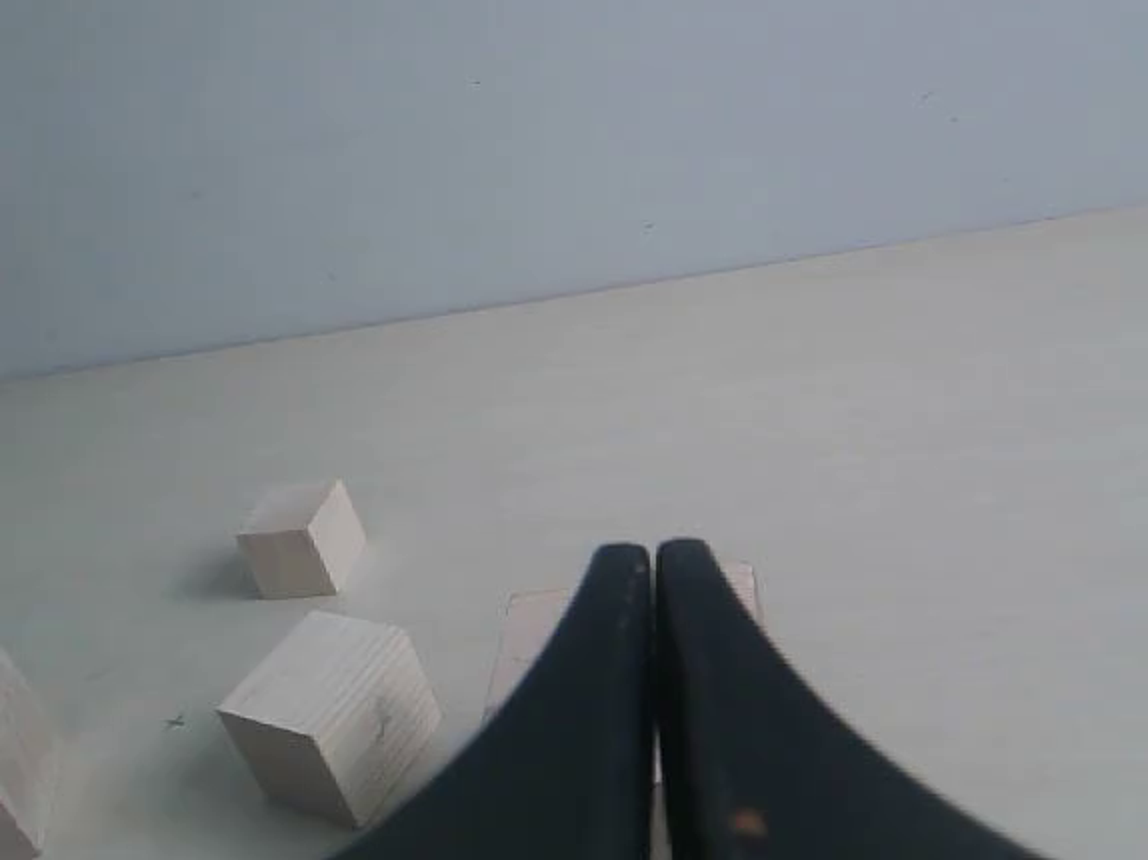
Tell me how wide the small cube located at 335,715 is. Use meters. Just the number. 0.073
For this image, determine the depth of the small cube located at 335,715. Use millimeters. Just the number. 337
